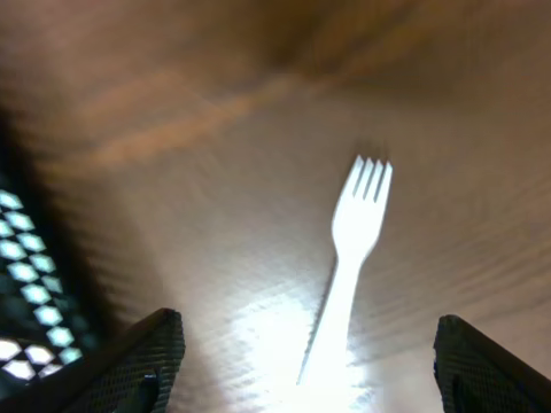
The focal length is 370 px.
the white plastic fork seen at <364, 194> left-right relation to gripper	right
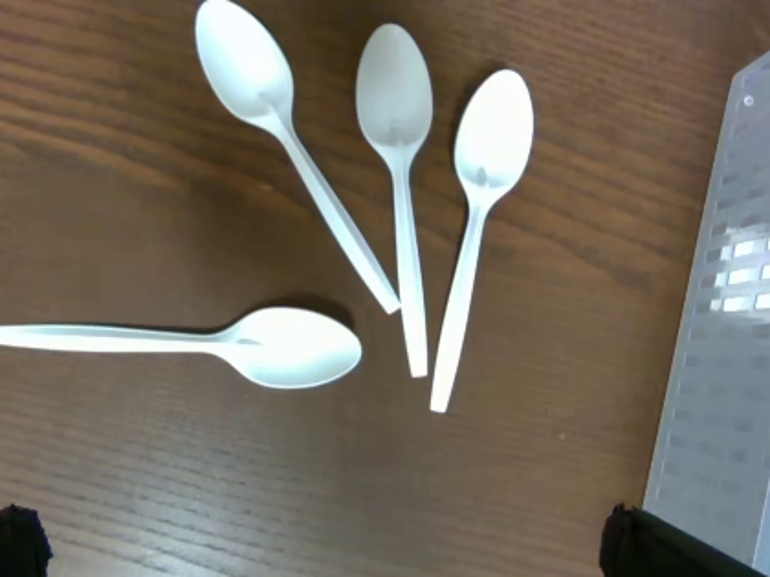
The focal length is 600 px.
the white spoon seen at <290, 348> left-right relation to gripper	left
